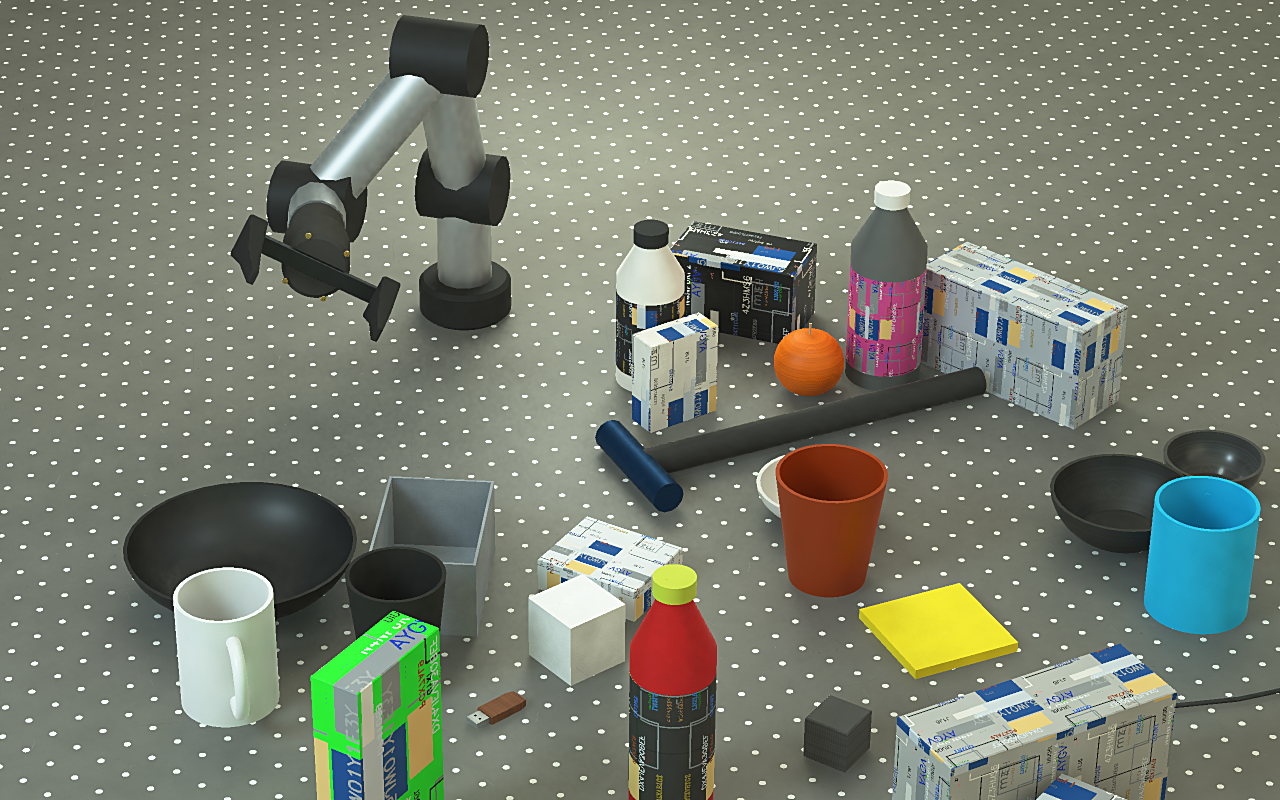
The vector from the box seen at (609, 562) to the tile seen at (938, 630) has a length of 0.8 feet.
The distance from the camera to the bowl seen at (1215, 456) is 8.5 feet.
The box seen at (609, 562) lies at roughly 8.0 feet from the camera.
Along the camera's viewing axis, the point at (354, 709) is 6.7 feet out.
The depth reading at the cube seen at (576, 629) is 7.6 feet.
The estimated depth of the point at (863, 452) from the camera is 8.0 feet.
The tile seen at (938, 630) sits 7.8 feet from the camera.
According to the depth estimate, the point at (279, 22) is 11.1 feet from the camera.
